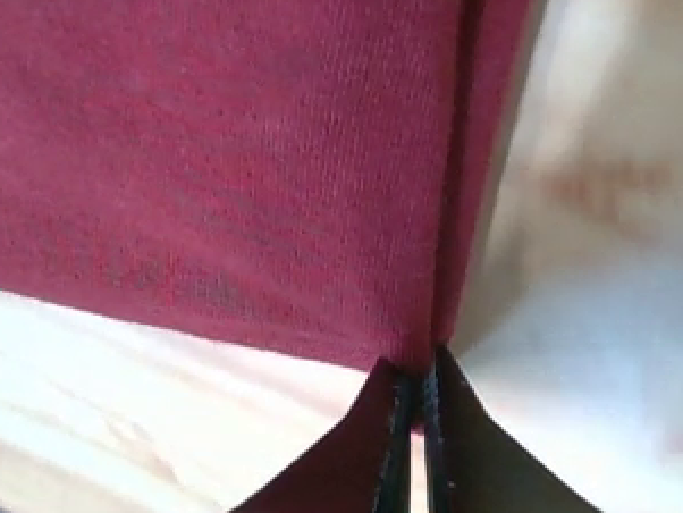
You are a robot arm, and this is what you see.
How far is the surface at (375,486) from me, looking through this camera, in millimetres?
Approx. 87 millimeters
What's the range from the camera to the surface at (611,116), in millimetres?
Approx. 107 millimeters
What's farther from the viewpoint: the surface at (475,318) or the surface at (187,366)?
The surface at (187,366)
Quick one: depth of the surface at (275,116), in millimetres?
Approx. 123 millimeters
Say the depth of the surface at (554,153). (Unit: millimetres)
Approx. 114 millimeters
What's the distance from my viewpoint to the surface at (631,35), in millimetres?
Approx. 99 millimeters
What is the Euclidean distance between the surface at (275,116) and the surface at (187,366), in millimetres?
Approx. 79 millimeters
